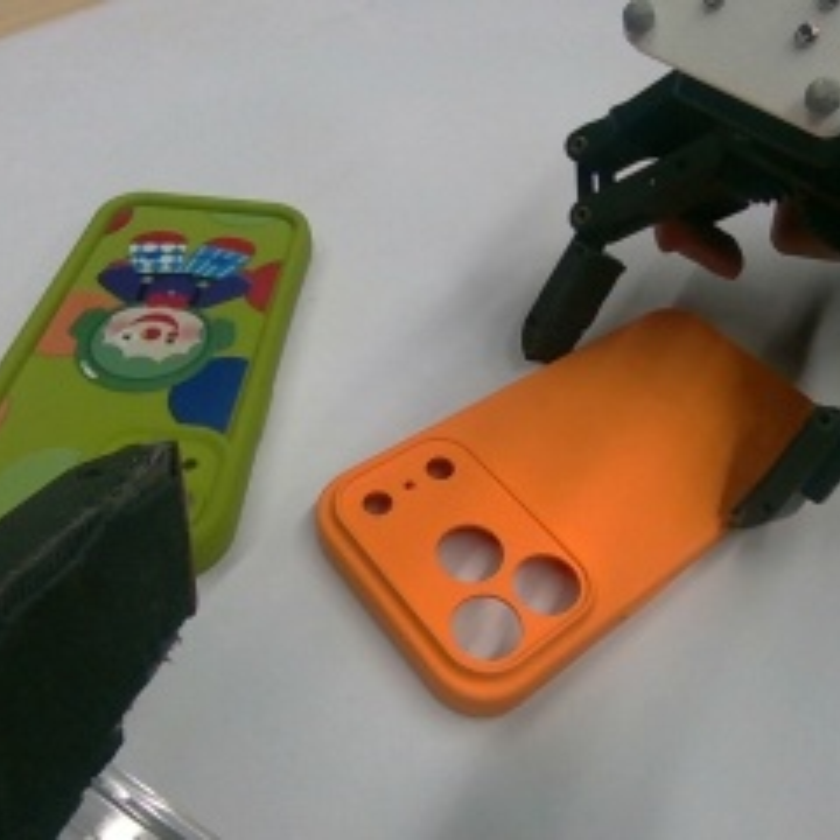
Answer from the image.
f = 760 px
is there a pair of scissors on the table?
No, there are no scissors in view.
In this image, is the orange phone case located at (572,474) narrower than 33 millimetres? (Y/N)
N
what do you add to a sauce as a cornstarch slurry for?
to thicken it
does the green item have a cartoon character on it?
yes, it does
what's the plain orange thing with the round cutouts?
a phone case
